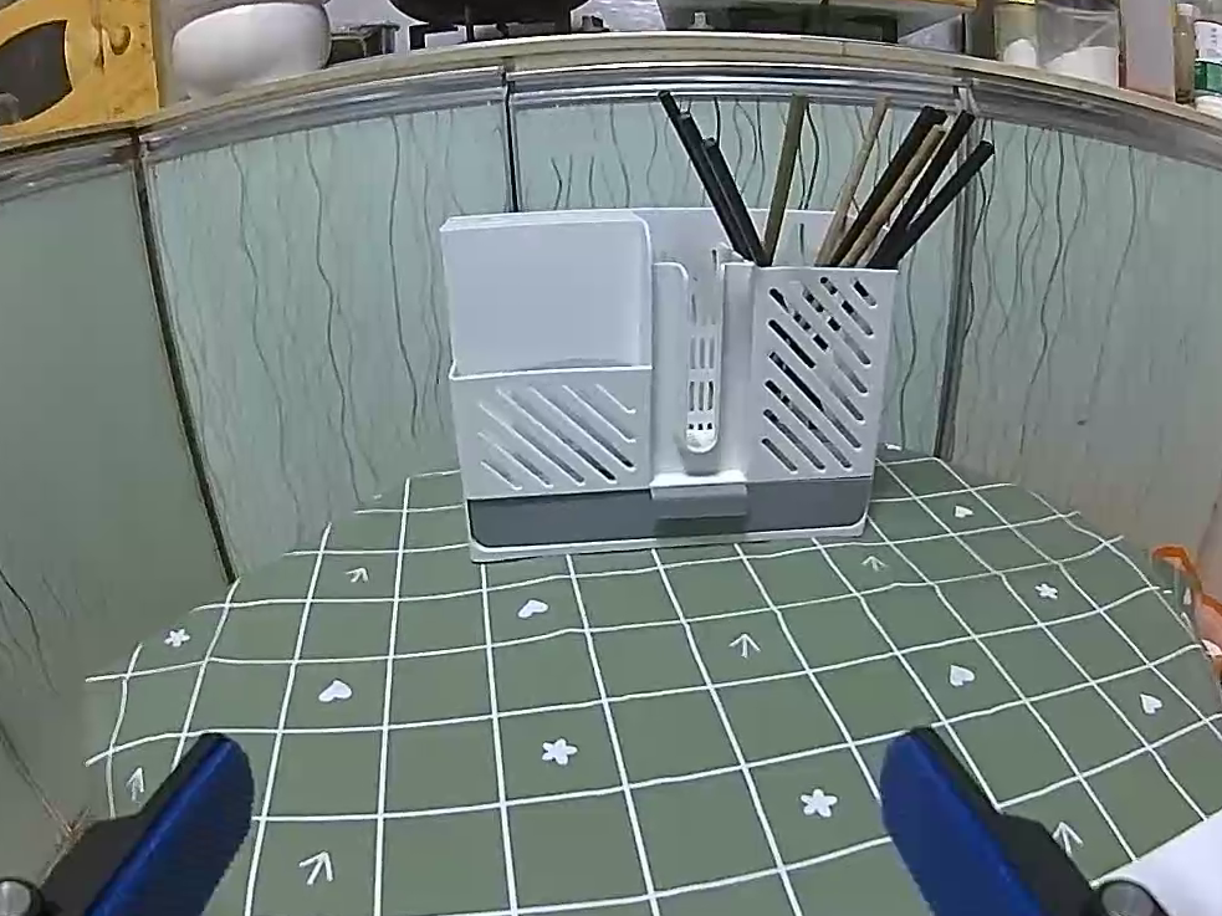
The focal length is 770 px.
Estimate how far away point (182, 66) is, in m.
0.668
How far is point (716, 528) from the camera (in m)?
0.436
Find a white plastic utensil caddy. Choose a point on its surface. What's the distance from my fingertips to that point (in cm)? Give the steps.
Where the fingertips would meet: pixel (560, 731), depth ~ 13.1 cm
White plastic utensil caddy: pixel (640, 383), depth ~ 38.8 cm
Ahead = object depth - fingertip depth = 38.8 - 13.1 = 25.7 cm
Right of the fingertips ~ 4.1 cm
Down from the fingertips ~ -11.2 cm
Distance = sqrt(ahead**2 + right**2 + down**2) = sqrt(25.7**2 + 4.1**2 + (-11.2)**2) = 28.3 cm
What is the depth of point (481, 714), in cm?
33.1
